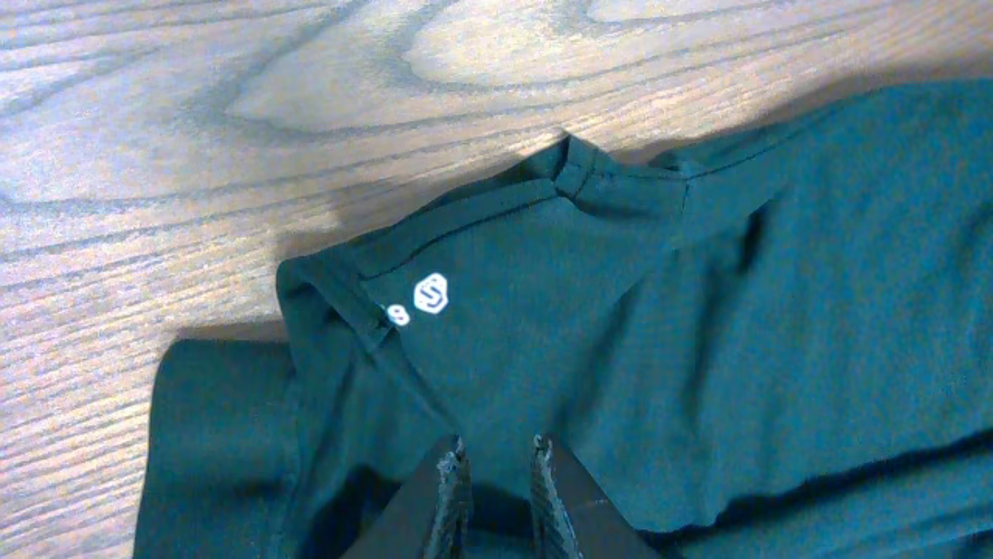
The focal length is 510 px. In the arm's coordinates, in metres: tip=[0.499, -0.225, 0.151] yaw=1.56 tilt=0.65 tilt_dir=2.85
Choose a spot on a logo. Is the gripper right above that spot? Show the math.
Logo: at (432, 286)
Going straight down, the gripper lands at: (433, 402)
Offset right in the picture: about -0.004 m
Offset up in the picture: about 0.051 m
Picture right, in the arm's axes = (cos(yaw), sin(yaw)) = (cos(1.56), sin(1.56)) = (0.011, 1.000)
Picture up, in the arm's axes = (-sin(yaw), cos(yaw)) = (-1.000, 0.011)
Move = offset right * picture right + offset up * picture up = -0.004 * (0.011, 1.000) + 0.051 * (-1.000, 0.011) = (-0.051, -0.003) m
Target = tip + move = (0.499, -0.225) + (-0.051, -0.003) = (0.448, -0.228) m
Distance to move = sqrt((-0.051)^2 + (-0.003)^2) = 0.051 m
Lined up (within 0.02 m)? 0.051 >= 0.02, so no
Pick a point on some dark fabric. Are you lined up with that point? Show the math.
Dark fabric: at (716, 317)
Going straight down, the gripper lands at: (433, 402)
Offset right in the picture: about 0.152 m
Offset up in the picture: about 0.043 m
Picture right, in the arm's axes = (cos(yaw), sin(yaw)) = (cos(1.56), sin(1.56)) = (0.011, 1.000)
Picture up, in the arm's axes = (-sin(yaw), cos(yaw)) = (-1.000, 0.011)
Move = offset right * picture right + offset up * picture up = 0.152 * (0.011, 1.000) + 0.043 * (-1.000, 0.011) = (-0.041, 0.152) m
Target = tip + move = (0.499, -0.225) + (-0.041, 0.152) = (0.458, -0.073) m
Distance to move = sqrt((-0.041)^2 + 0.152^2) = 0.157 m
Lined up (within 0.02 m)? 0.157 >= 0.02, so no
